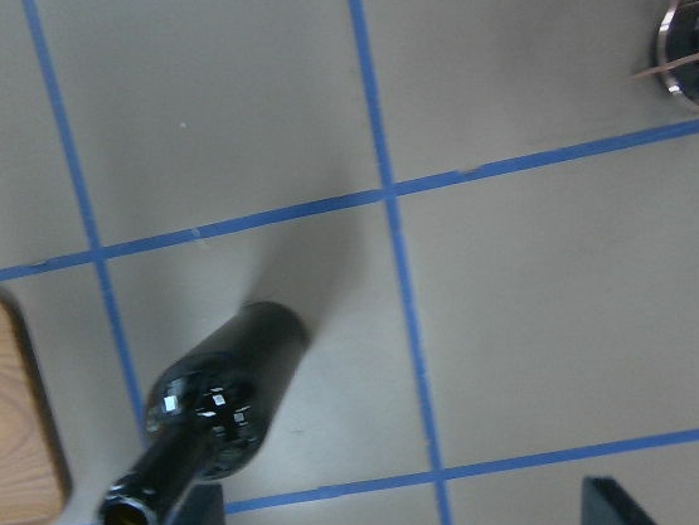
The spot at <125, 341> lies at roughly 48.4 cm from the camera.
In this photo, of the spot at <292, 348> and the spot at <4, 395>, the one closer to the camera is the spot at <292, 348>.
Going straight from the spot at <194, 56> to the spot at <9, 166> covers 17.5 cm.
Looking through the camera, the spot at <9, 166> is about 46.7 cm away.
